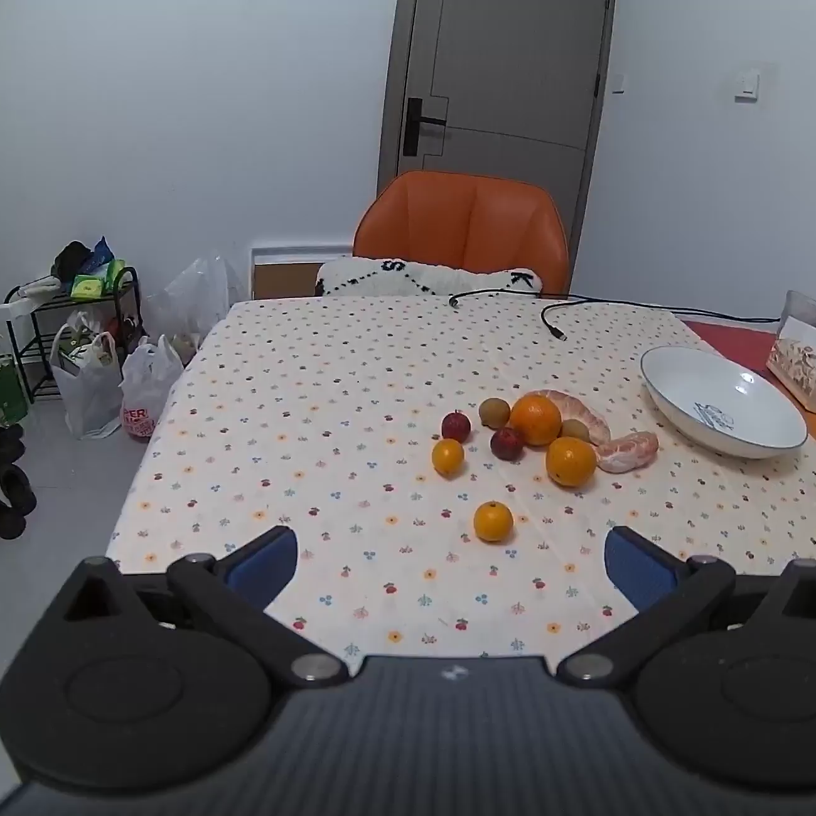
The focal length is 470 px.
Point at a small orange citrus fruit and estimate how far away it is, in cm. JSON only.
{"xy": [491, 522], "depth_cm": 28.9}
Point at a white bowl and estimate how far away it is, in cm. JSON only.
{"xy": [725, 406], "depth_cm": 48.1}
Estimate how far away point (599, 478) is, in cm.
36.2
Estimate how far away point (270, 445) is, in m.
0.35
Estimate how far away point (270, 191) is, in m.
1.53
